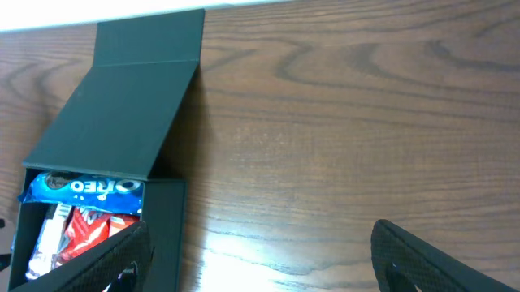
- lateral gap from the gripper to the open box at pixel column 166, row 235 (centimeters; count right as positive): -11.1
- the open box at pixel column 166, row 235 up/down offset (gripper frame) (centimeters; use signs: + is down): 16.3
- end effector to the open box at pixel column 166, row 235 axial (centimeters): 17.2
